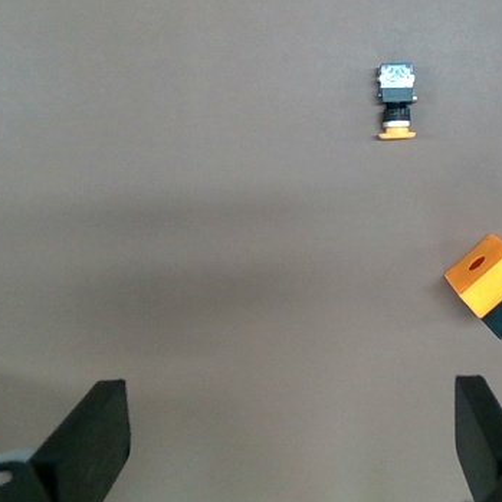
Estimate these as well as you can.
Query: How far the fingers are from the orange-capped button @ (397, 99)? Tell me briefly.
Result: 17.4 inches away.
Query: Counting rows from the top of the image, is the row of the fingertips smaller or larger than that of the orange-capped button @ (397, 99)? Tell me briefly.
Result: The row number is larger for the fingertips.
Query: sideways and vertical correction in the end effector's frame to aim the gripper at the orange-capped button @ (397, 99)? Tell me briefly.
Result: Move 3.4 inches right and 3.9 inches up.
